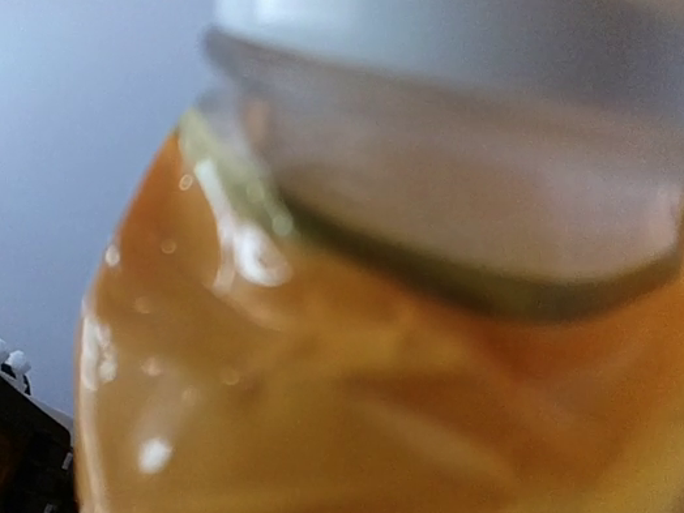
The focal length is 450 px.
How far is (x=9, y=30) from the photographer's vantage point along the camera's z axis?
30.2 centimetres

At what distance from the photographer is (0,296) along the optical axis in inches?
15.08

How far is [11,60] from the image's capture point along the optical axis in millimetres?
313

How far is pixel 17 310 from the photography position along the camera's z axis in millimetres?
392

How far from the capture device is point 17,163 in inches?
13.62

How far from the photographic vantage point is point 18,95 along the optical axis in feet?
1.069

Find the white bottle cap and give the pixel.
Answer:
(454, 18)
